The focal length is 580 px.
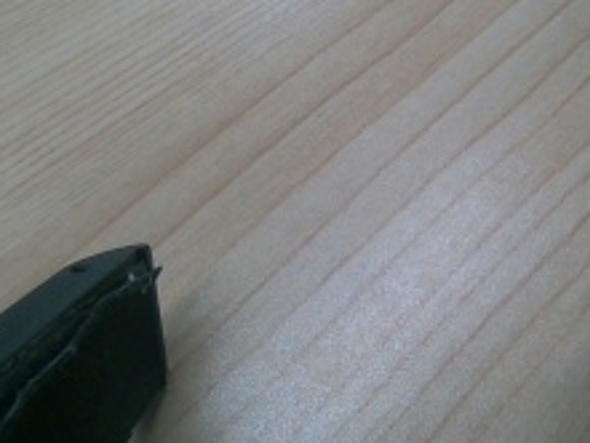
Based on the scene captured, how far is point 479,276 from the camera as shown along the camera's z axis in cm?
10.0

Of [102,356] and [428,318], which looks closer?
[102,356]

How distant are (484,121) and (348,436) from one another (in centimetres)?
6.7

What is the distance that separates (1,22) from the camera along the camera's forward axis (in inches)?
5.62

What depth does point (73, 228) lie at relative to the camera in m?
0.115

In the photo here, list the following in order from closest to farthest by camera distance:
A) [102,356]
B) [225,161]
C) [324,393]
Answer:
1. [102,356]
2. [324,393]
3. [225,161]

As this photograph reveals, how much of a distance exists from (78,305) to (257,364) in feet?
0.122

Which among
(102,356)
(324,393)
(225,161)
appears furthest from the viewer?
(225,161)

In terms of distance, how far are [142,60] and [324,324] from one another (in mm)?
73

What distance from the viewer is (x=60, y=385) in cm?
6.5

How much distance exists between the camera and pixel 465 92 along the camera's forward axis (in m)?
0.118

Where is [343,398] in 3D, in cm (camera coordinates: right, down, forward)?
(0.8, 2.9, 9.4)

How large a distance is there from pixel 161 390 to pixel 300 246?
0.034 metres

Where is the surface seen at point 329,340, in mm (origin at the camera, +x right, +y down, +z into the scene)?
(6, 20, 99)

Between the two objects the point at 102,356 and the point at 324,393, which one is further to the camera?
the point at 324,393

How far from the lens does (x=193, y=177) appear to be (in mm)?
117

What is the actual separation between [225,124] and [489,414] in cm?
7.6

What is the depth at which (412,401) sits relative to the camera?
0.302ft

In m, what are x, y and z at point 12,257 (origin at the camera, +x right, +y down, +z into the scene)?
(-0.051, 0.007, 0.114)

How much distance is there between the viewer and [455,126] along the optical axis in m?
0.115

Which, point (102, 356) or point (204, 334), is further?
point (204, 334)

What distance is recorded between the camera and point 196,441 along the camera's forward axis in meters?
0.094

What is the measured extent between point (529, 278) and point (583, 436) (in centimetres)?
2.7
